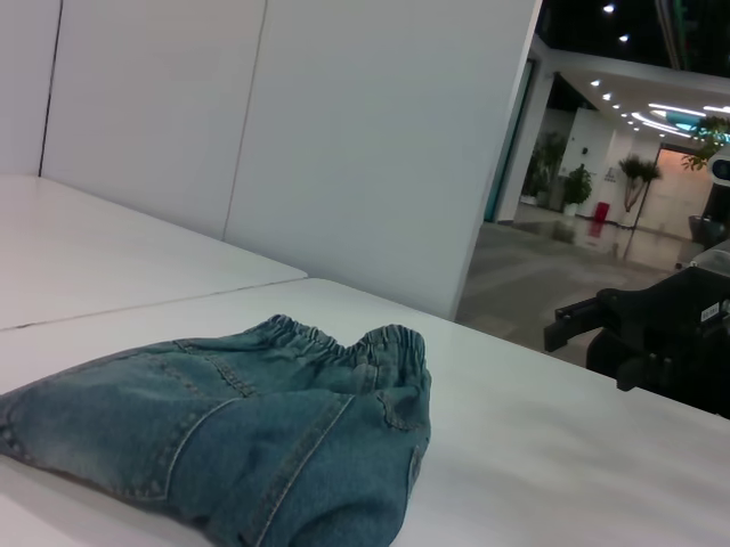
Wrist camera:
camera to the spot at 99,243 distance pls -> About 89.9 centimetres
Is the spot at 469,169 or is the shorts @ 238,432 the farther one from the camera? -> The spot at 469,169
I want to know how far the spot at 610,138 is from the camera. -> About 506.2 centimetres
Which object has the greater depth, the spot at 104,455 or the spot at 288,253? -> The spot at 288,253
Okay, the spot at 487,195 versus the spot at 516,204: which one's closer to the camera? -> The spot at 487,195
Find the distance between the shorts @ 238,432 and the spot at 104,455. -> About 7.3 centimetres
